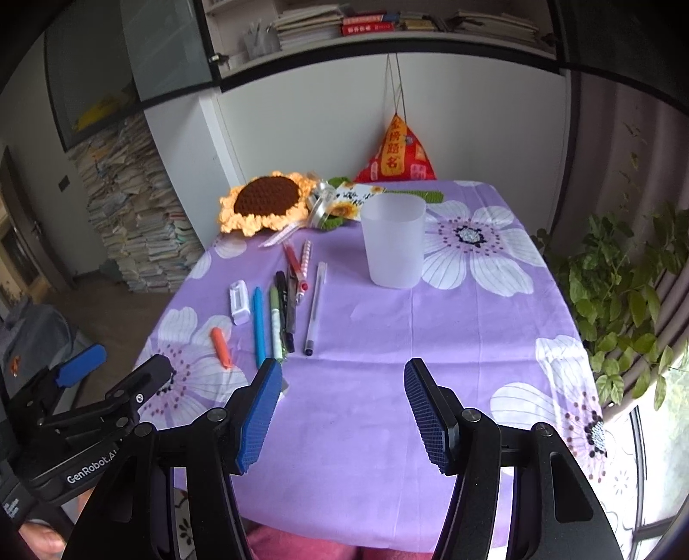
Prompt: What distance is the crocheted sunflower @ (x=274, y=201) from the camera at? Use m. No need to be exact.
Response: 0.43 m.

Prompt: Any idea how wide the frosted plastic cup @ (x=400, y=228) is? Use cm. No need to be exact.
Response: About 6 cm across.

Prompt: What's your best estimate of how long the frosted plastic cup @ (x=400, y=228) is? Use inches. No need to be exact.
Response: It comes to about 4 in.

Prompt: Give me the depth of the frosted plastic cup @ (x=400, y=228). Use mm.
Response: Maybe 252 mm.

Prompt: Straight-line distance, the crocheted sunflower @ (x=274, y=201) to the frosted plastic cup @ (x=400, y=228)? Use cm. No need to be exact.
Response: approx 27 cm

